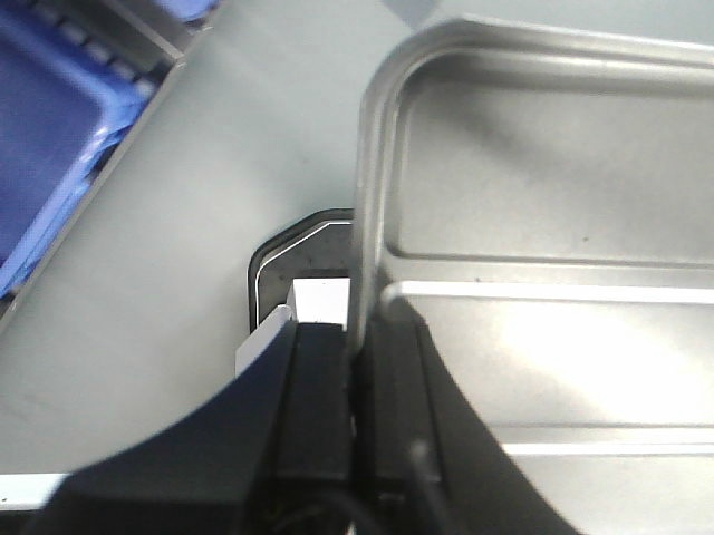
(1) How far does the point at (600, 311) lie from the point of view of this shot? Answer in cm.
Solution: 14.8
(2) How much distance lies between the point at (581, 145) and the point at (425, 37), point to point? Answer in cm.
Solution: 5.1
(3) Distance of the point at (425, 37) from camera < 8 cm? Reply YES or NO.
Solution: NO
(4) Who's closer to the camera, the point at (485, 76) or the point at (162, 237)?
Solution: point at (485, 76)
